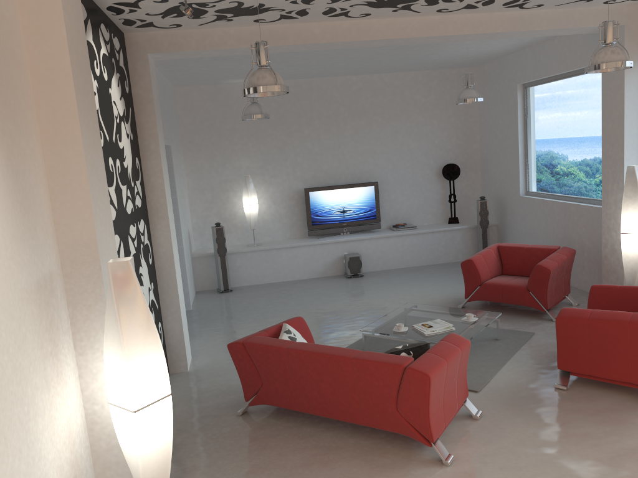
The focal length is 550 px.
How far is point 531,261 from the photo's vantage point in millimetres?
7212

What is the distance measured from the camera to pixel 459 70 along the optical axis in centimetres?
1022

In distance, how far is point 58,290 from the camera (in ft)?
9.29

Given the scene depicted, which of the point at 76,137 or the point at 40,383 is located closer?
the point at 40,383

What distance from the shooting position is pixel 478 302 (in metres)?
7.54

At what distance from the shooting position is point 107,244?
3108mm

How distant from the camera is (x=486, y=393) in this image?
4846 mm

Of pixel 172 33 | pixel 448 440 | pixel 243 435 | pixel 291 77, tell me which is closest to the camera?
pixel 448 440

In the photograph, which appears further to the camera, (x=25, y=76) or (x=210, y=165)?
(x=210, y=165)

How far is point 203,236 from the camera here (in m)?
10.0

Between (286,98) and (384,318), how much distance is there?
16.9 feet

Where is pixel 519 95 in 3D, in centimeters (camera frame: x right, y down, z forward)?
(324, -232, 891)

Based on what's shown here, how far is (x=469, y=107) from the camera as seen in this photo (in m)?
10.4

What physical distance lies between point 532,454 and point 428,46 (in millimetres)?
5555

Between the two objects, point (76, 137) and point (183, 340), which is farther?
point (183, 340)

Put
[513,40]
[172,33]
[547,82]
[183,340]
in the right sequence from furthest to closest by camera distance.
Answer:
[547,82] → [513,40] → [183,340] → [172,33]

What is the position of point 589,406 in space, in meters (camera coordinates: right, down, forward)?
(2.18, 1.36, 4.47)

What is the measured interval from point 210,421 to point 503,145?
23.3 feet

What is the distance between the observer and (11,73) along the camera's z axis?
8.26 ft

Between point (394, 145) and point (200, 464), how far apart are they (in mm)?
7401

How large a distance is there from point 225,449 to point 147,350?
75.0 inches

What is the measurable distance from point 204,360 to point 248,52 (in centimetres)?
340

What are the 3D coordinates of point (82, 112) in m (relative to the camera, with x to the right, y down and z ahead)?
(-1.23, -0.66, 2.88)
